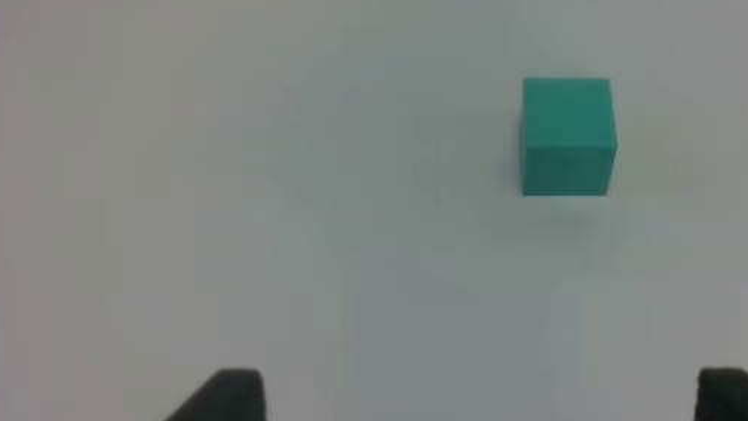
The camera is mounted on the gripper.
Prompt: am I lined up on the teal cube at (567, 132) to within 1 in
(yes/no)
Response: no

